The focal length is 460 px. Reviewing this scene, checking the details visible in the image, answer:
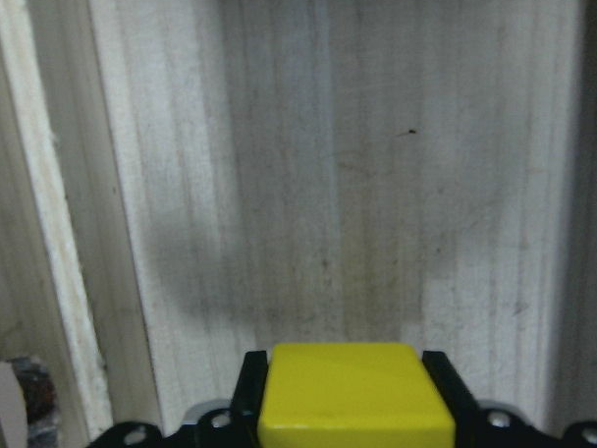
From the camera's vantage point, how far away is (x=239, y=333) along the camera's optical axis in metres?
0.177

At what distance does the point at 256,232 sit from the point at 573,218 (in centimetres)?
11.9

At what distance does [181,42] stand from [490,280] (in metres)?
0.141

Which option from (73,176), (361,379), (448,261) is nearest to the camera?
(361,379)

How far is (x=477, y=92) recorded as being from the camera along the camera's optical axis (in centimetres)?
15.9

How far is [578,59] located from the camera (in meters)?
0.157

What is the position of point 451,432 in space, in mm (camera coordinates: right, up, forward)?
(37, -51, 110)

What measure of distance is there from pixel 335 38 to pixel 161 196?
8.1 centimetres

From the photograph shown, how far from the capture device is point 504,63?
0.157 meters

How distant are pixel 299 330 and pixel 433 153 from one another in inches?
3.29

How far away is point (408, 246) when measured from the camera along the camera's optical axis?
17.1 cm

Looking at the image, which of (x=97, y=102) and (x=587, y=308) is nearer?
(x=97, y=102)

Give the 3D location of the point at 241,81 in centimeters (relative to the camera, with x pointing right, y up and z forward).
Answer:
(-2.0, 4.9, 15.6)

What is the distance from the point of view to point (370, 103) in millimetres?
158

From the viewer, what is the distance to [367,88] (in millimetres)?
157

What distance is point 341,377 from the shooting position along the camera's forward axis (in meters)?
0.131

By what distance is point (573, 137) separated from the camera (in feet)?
0.537

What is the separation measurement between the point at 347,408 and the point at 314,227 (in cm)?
7.0

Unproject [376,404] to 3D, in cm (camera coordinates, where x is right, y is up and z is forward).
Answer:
(2.0, -4.7, 11.7)

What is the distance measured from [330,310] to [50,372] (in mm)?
99

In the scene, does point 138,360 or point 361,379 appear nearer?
point 361,379

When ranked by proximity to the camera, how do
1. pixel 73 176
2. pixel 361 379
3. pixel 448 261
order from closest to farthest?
pixel 361 379, pixel 73 176, pixel 448 261
